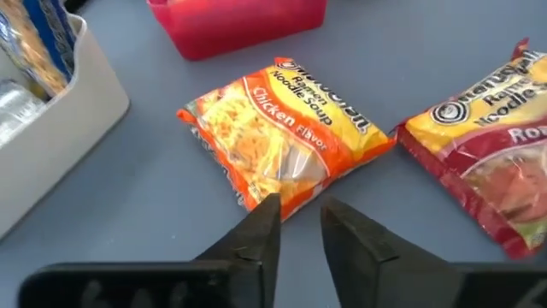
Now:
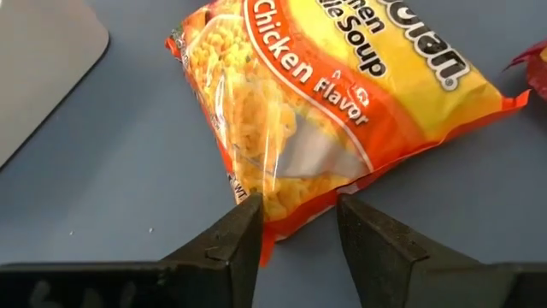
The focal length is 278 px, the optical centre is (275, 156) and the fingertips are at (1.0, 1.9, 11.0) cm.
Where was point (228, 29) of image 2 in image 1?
[237, 103]
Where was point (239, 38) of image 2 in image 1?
[247, 107]
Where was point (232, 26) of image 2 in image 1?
[240, 102]
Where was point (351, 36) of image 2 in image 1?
[312, 106]
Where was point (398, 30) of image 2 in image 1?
[334, 104]
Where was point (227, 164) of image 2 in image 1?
[237, 183]
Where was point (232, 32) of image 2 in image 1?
[240, 105]
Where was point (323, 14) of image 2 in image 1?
[294, 96]
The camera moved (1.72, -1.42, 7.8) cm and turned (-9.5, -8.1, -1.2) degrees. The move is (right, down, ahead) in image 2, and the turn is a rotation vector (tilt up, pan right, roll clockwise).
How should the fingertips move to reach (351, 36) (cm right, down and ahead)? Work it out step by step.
Match in image 1: (312, 106)
Lens distortion: too large to triangulate
Depth by eye: about 10.4 cm
Right of the camera = (x - centre x) * depth / focal length = (351 - 275) * 10.4 / 278 = 2.8 cm
Down from the camera = (y - centre y) * depth / focal length = (36 - 156) * 10.4 / 278 = -4.5 cm
From the fingertips = (right, down, depth) - fingertips = (2.8, -4.5, 10.4) - (1.0, 1.9, 11.0) = (1.8, -6.4, -0.6) cm
Between the fingers? no
